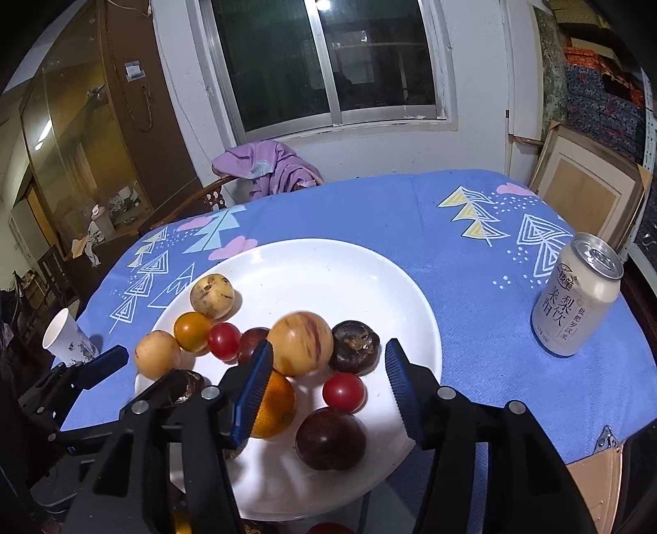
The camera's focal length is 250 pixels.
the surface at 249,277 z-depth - 10 inches
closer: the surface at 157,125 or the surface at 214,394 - the surface at 214,394
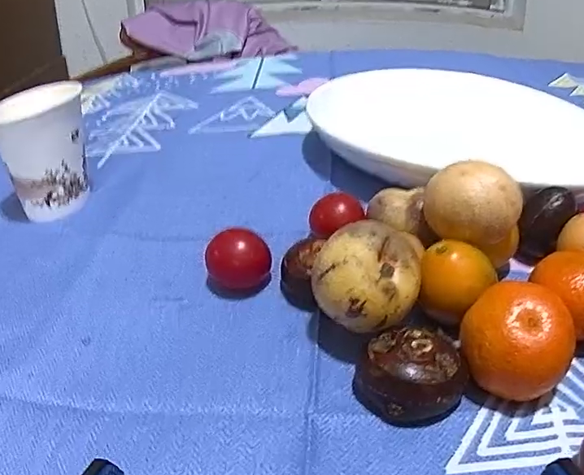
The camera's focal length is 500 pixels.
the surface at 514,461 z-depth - 6 inches
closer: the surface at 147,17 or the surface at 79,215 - the surface at 79,215
